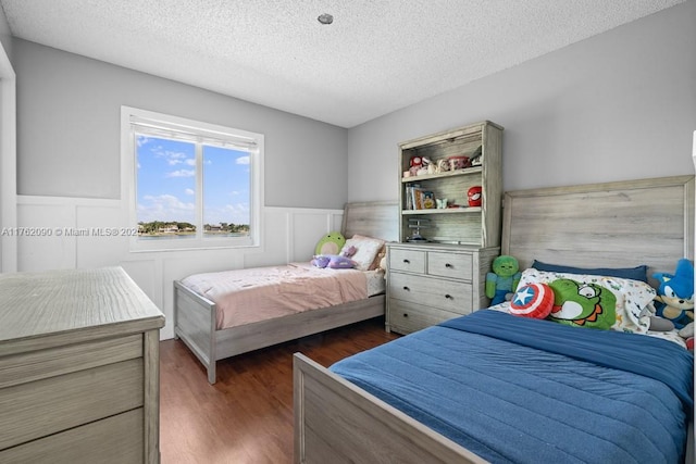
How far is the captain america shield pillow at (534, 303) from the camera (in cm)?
192.3
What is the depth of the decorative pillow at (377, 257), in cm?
359.6
